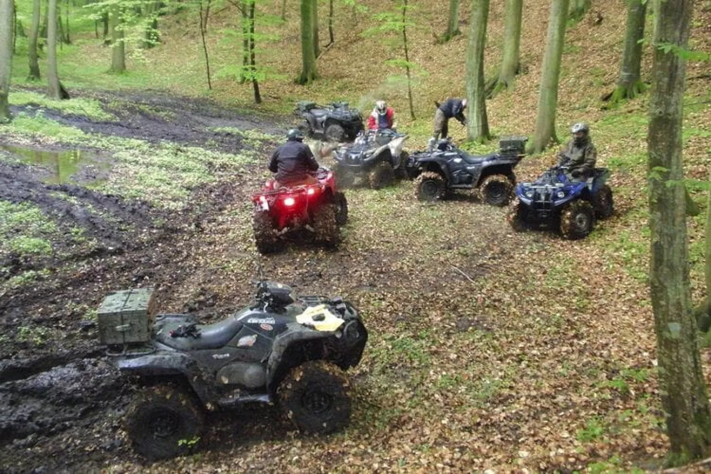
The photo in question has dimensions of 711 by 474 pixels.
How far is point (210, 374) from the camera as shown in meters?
4.62

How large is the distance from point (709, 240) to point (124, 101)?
753 inches

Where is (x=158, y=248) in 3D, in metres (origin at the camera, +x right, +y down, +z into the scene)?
(-3.17, 0.19, 8.80)

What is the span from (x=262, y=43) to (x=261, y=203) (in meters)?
24.8

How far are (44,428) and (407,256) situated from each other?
5.20 m

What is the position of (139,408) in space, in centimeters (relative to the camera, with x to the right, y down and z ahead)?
(-177, 141, 448)

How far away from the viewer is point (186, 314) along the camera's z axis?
5371 millimetres

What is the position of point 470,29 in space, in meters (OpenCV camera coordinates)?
(3.00, -5.38, 14.23)

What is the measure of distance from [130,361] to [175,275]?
363 centimetres

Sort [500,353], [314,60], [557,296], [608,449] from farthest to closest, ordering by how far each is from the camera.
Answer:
1. [314,60]
2. [557,296]
3. [500,353]
4. [608,449]

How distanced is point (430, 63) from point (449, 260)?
17.8 metres

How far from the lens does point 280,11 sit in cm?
3400

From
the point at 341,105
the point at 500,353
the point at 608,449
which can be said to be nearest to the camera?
the point at 608,449

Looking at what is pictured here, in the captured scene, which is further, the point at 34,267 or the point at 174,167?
the point at 174,167

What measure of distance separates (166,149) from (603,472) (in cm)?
1295

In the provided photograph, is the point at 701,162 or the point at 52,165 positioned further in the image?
the point at 52,165

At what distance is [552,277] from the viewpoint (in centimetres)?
758

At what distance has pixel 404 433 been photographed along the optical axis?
4.74m

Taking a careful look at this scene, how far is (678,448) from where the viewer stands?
138 inches

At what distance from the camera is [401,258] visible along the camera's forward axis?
8.38 meters

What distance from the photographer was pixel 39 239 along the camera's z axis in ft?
27.2

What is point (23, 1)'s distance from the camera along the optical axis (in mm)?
27984

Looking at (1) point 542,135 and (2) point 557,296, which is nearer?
(2) point 557,296
